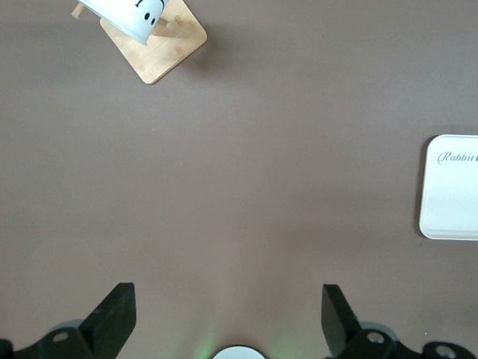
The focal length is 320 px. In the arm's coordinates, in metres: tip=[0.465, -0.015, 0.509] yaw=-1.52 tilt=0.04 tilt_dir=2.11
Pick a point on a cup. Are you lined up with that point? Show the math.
Cup: pixel (130, 5)
Where the gripper would land: (252, 184)
Gap right in the picture ~ -0.136 m
Gap up in the picture ~ 0.253 m
Picture right, in the arm's axes = (cos(yaw), sin(yaw)) = (cos(-1.52), sin(-1.52)) = (0.051, -0.999)
Picture up, in the arm's axes = (-sin(yaw), cos(yaw)) = (0.999, 0.051)
Move = gap right * picture right + gap up * picture up = -0.136 * (0.051, -0.999) + 0.253 * (0.999, 0.051) = (0.246, 0.149) m
New position = tip + move = (0.465, -0.015) + (0.246, 0.149) = (0.711, 0.134) m
Length of the move = sqrt(0.246**2 + 0.149**2) = 0.288 m
Lined up (within 0.02 m)? 0.288 >= 0.02, so no
